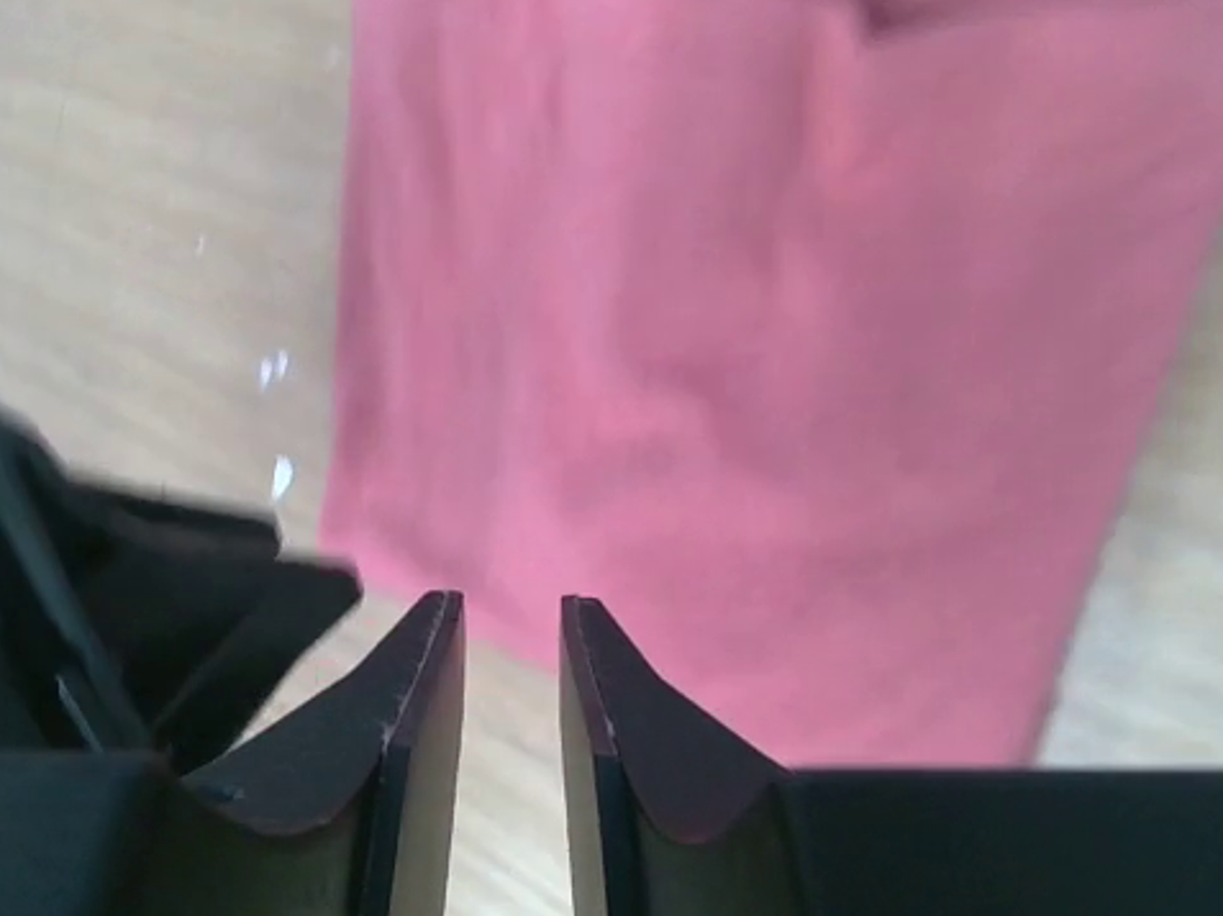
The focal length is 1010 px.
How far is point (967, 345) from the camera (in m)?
0.25
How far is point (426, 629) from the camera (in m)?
0.12
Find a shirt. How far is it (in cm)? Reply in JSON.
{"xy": [778, 316], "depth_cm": 26.8}
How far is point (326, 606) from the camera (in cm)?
27.6
